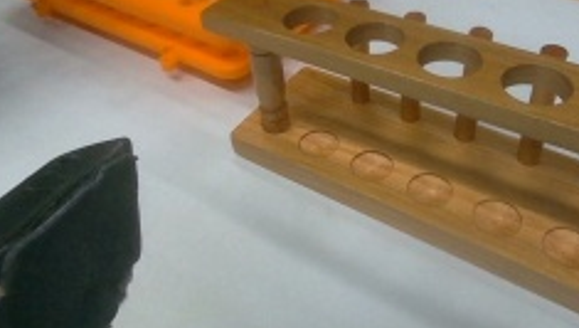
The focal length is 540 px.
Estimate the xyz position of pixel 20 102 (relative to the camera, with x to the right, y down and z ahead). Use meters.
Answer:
(-0.166, -0.039, 0.344)

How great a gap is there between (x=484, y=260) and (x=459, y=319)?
2.7 cm

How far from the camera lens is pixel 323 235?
24.4cm

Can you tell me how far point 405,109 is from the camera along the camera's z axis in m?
0.263

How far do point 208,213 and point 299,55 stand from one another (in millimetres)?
96

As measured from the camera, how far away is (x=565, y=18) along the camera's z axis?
33.8 cm

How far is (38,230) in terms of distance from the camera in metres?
0.064

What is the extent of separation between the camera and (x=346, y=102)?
11.09 inches

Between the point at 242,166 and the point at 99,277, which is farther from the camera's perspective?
the point at 242,166

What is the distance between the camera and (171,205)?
0.267 meters

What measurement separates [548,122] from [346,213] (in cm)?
11.3

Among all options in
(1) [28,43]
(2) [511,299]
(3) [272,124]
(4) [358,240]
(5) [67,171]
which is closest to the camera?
(5) [67,171]

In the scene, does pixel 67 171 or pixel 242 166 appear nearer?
pixel 67 171

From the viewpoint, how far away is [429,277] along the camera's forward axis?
222 millimetres

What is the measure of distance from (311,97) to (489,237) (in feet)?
0.398

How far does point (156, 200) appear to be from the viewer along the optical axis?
0.890 ft

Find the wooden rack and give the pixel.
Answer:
[498, 134]

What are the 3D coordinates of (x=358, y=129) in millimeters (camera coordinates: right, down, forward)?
(35, -18, 267)
